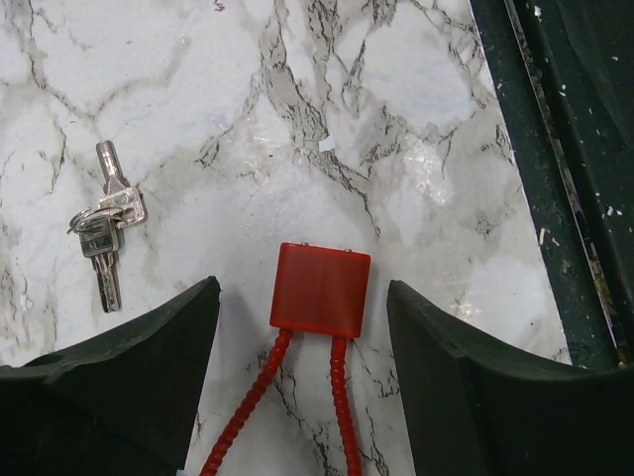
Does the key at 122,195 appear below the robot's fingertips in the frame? No.
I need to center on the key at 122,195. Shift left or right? From the hand's current position, the key at 122,195 is to the left.
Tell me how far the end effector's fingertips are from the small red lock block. The small red lock block lies roughly 1.4 cm from the fingertips.
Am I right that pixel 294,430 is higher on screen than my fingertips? No.
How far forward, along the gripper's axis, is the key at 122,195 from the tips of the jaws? The gripper's remaining advance to be level with the key at 122,195 is 4.1 cm.
